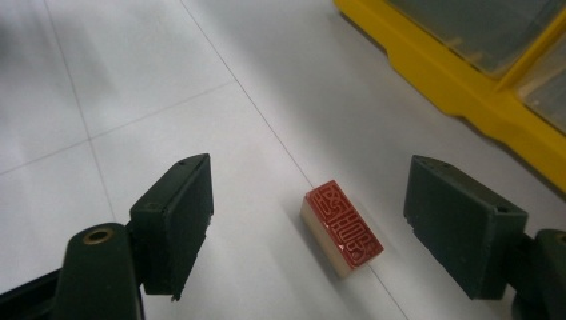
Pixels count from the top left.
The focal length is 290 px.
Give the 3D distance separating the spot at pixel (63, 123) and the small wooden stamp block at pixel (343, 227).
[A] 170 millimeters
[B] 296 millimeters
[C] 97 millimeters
A
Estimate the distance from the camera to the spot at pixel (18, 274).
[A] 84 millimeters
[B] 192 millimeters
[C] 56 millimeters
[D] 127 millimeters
D
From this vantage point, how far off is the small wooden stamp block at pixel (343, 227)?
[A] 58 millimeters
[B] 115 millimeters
B
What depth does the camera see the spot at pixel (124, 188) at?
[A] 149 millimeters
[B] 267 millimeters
A
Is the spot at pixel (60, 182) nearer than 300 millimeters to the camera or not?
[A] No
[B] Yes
B
